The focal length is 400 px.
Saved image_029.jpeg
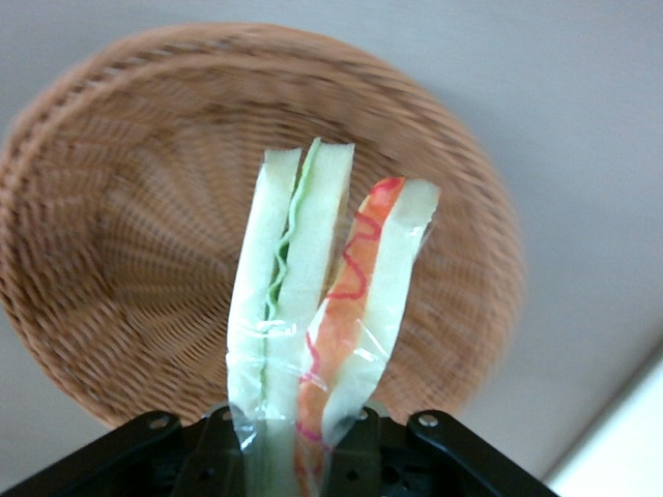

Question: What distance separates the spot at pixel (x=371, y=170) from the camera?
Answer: 0.173 metres

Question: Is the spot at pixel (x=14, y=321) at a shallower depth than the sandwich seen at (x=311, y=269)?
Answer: no

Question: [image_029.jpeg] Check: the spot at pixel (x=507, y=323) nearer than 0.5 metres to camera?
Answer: yes

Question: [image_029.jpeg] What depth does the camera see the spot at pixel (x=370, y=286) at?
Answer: 0.103 metres

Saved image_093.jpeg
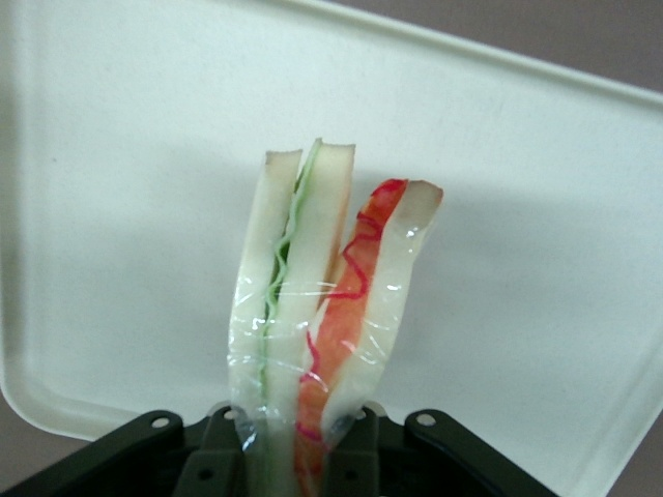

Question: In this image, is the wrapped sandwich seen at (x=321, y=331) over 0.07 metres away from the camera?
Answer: yes

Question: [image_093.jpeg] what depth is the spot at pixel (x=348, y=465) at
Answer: 0.089 metres

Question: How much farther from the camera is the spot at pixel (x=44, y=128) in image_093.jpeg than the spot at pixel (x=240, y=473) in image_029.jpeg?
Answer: 0.102 metres

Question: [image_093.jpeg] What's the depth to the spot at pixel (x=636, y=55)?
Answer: 0.178 metres

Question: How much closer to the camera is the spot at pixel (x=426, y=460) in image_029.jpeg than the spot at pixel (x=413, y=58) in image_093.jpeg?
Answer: 0.078 metres

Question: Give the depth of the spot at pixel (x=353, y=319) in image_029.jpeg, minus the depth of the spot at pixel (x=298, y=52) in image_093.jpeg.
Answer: -0.080 metres

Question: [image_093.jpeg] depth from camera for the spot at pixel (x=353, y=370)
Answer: 0.106 metres

